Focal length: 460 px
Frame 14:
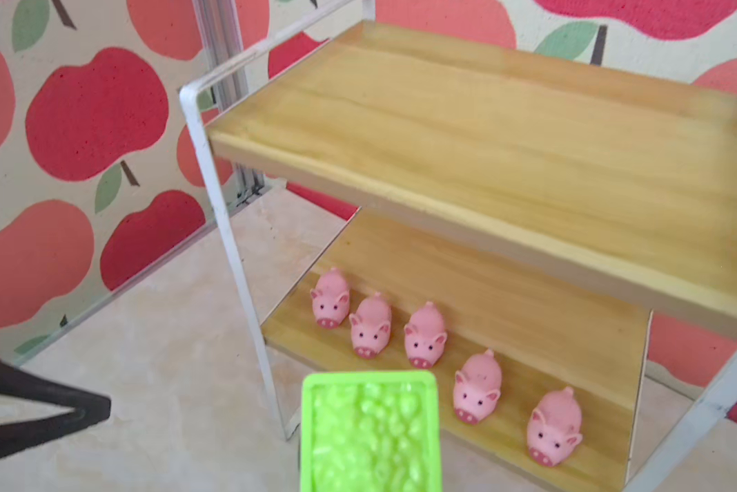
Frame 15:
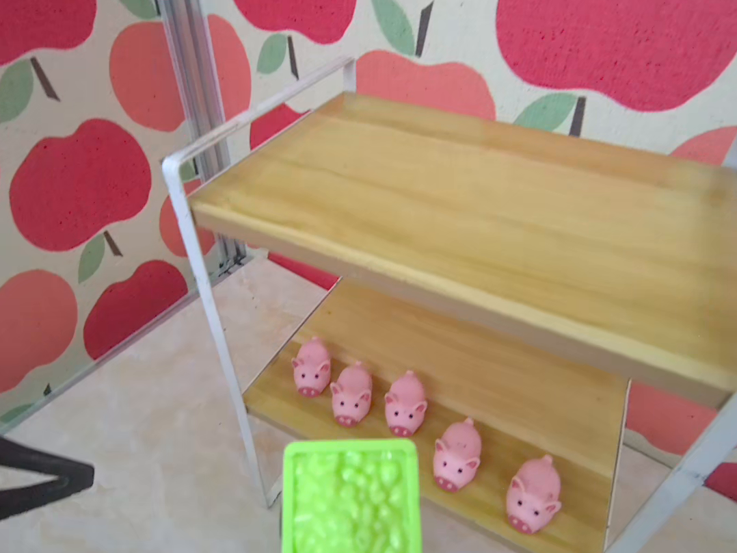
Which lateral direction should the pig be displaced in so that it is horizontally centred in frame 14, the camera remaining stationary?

left

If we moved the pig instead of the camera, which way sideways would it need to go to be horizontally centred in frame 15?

left

